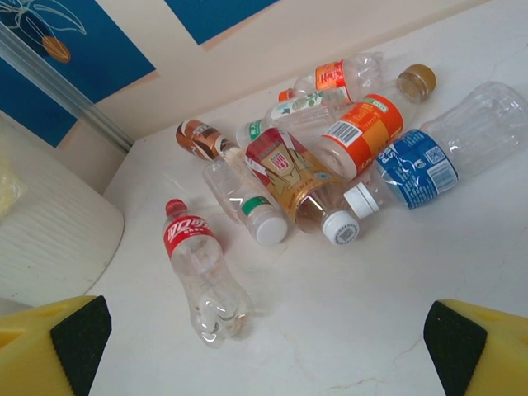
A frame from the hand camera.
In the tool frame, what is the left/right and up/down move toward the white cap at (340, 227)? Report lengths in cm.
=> 6.7 cm right, 8.2 cm down
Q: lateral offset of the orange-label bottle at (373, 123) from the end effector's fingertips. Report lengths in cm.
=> 11.1 cm right
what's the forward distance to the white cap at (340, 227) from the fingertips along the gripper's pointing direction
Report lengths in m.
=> approx. 0.180 m
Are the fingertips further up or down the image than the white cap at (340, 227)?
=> down
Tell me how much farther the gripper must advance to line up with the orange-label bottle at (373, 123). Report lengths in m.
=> approx. 0.267 m
